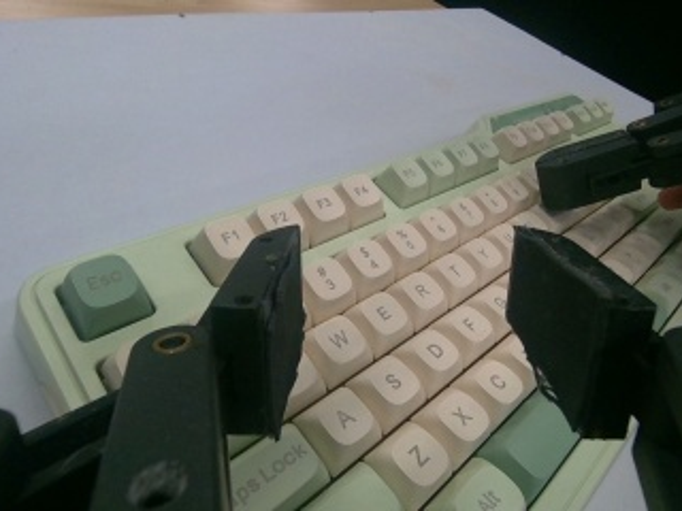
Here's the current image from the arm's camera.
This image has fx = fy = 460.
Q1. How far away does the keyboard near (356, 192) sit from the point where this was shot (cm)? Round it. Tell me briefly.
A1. The depth of the keyboard near (356, 192) is 18 cm.

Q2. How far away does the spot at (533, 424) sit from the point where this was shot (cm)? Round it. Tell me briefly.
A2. The depth of the spot at (533, 424) is 13 cm.

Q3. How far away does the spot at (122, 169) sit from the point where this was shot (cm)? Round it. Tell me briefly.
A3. The depth of the spot at (122, 169) is 21 cm.

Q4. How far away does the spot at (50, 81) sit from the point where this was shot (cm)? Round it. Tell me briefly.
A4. The depth of the spot at (50, 81) is 25 cm.

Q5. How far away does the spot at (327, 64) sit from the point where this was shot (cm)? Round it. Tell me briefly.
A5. The depth of the spot at (327, 64) is 34 cm.

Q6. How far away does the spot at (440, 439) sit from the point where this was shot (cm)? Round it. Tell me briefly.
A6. The depth of the spot at (440, 439) is 12 cm.

